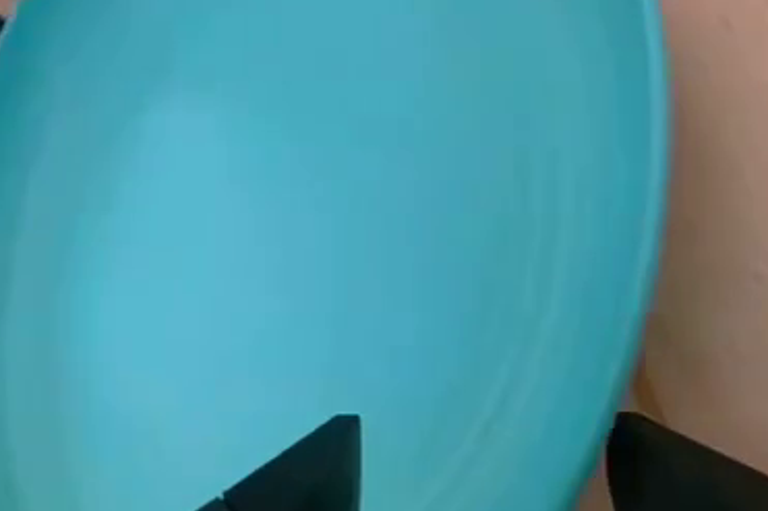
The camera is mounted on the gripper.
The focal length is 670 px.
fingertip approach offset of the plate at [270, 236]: 7.6 cm
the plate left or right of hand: Left
